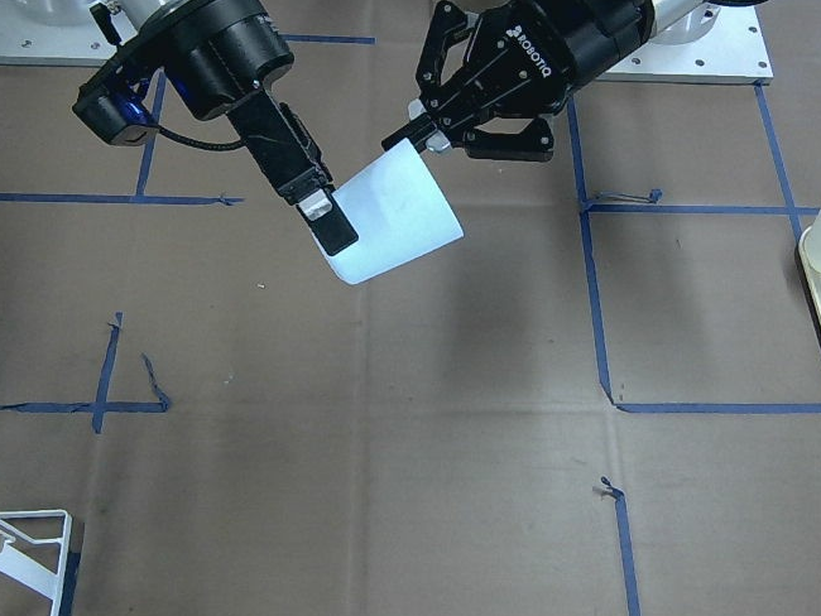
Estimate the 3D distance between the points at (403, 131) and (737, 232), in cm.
53.8
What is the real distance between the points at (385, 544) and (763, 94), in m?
0.711
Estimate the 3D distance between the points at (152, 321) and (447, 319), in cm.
30.0
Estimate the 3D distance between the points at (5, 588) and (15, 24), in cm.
66.0
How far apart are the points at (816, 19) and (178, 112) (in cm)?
82.5
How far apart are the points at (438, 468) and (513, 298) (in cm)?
19.9
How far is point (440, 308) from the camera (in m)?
0.911
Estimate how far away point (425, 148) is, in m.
0.576
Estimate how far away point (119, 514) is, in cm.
79.4
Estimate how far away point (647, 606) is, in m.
0.773
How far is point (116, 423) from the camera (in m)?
0.835
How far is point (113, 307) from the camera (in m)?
0.899
